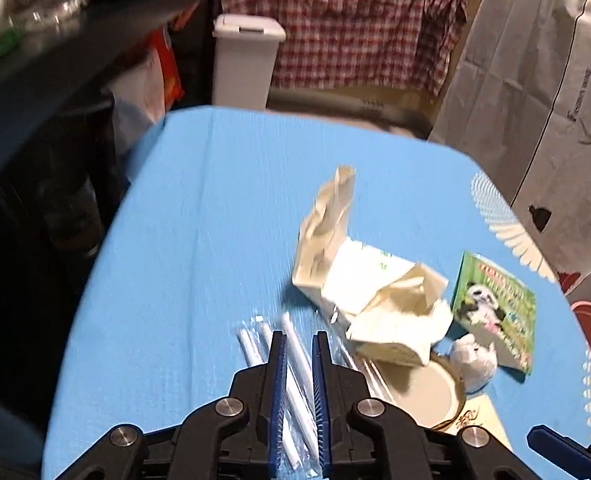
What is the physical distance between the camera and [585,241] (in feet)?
1.66

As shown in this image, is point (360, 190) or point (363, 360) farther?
point (360, 190)

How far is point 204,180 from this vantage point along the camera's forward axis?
313mm

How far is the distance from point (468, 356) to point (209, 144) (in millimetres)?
322

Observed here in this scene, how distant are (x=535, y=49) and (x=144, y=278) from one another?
3.033ft

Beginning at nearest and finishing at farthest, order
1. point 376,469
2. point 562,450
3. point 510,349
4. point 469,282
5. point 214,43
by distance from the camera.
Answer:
1. point 376,469
2. point 562,450
3. point 510,349
4. point 469,282
5. point 214,43

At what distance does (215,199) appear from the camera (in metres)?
0.30

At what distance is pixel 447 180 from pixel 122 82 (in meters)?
0.47

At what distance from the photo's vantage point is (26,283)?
0.931ft

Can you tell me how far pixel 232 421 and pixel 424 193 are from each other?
0.36 m

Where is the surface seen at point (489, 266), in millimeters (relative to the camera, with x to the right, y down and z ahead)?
(193, 25, 301)

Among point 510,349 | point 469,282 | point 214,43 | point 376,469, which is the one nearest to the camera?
point 376,469

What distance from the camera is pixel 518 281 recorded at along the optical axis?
303 millimetres

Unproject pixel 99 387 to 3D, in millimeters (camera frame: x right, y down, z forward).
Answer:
(-115, 84, 161)

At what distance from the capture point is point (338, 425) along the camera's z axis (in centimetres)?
7.4

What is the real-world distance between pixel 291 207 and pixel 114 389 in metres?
0.21

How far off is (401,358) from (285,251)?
124 millimetres

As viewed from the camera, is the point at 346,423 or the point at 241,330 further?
the point at 241,330

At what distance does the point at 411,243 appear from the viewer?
31.1 centimetres

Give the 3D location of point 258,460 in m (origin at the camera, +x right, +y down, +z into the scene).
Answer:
(-0.008, 0.047, 0.062)

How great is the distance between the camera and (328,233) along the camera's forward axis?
0.734ft

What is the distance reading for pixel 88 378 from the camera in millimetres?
163

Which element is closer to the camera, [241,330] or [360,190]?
[241,330]
